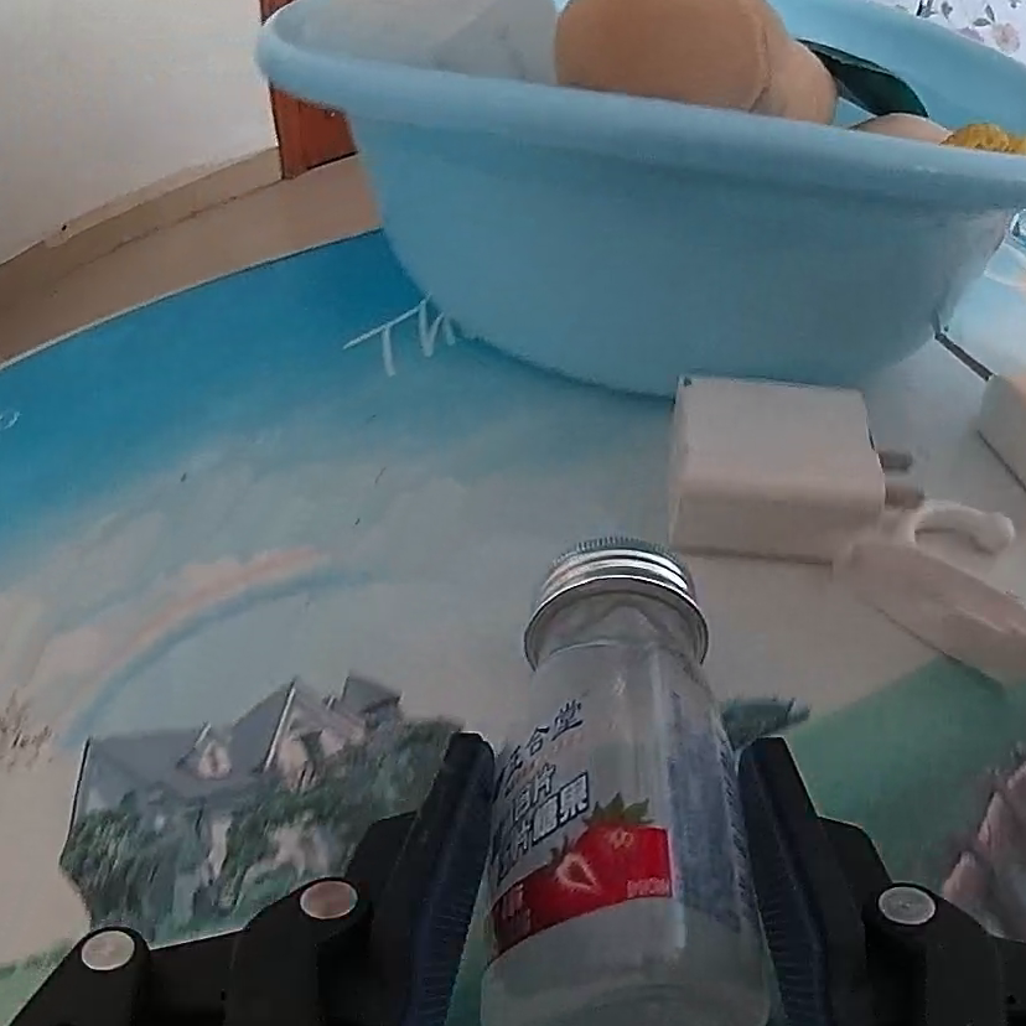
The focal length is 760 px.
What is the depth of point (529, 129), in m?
0.11
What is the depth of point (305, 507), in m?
0.17
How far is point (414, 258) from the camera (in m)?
0.20
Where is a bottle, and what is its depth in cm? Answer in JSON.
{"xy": [623, 918], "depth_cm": 8.1}
